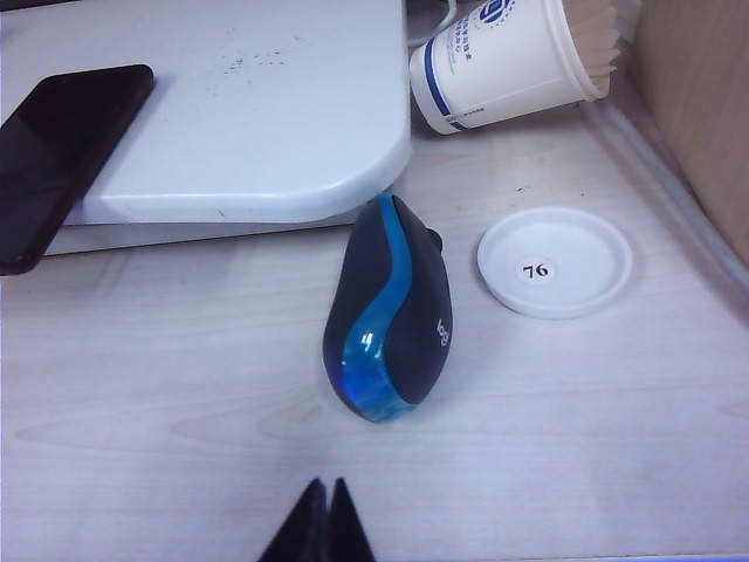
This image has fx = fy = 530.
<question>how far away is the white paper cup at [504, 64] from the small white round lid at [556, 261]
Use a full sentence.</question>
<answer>The white paper cup at [504, 64] lies at a distance from the small white round lid at [556, 261] of about 4.1 inches.</answer>
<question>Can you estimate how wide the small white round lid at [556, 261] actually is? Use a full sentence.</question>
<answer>The true width of the small white round lid at [556, 261] is 2.7 inches.</answer>
